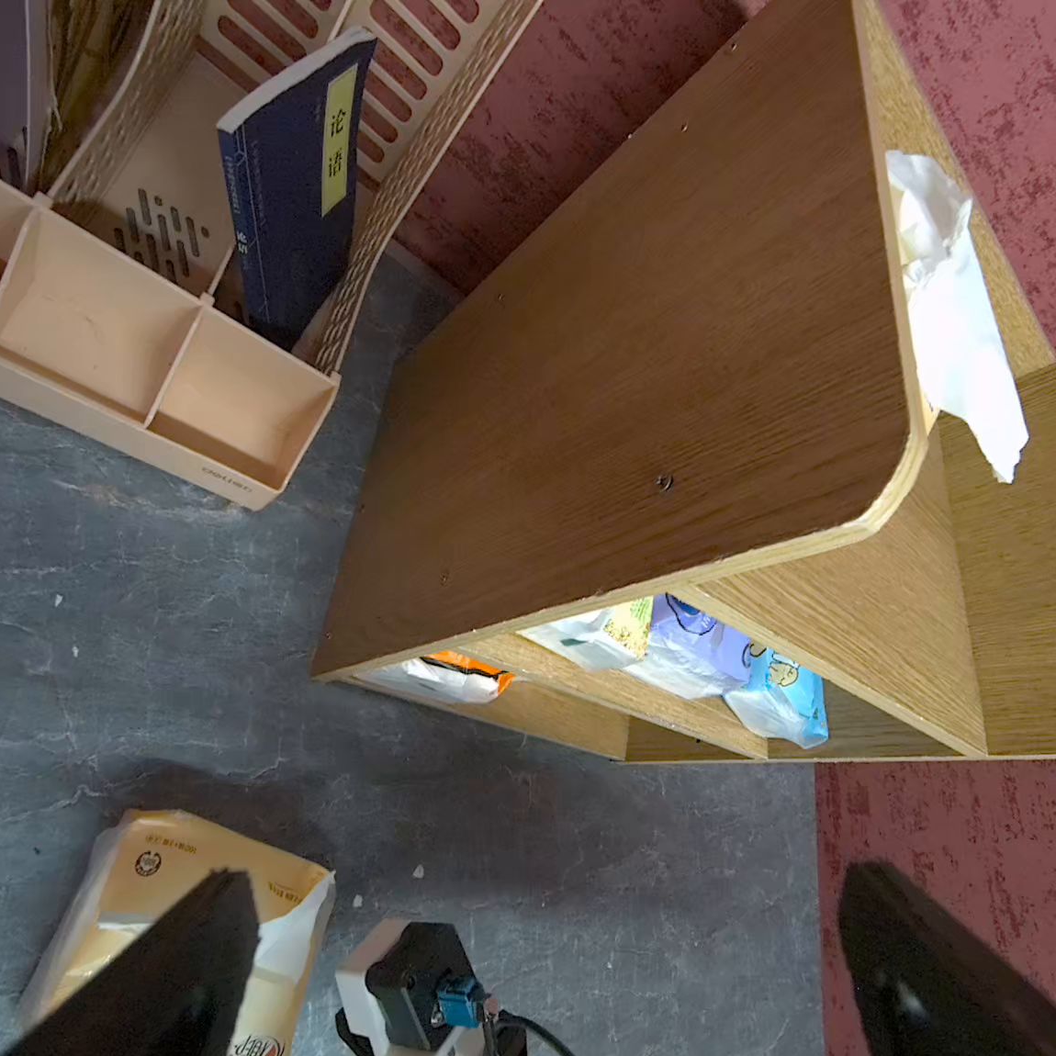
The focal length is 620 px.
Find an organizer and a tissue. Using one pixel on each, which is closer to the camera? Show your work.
Organizer: pixel (63, 296), depth ≈ 35.5 cm
Tissue: pixel (957, 346), depth ≈ 28.5 cm
Compare the depths: 28.5 < 35.5
Closer to the camera: tissue
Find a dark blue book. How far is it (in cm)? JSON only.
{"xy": [290, 131], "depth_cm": 35.1}
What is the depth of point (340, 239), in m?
0.480
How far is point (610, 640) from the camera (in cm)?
33.4
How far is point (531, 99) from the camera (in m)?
0.482
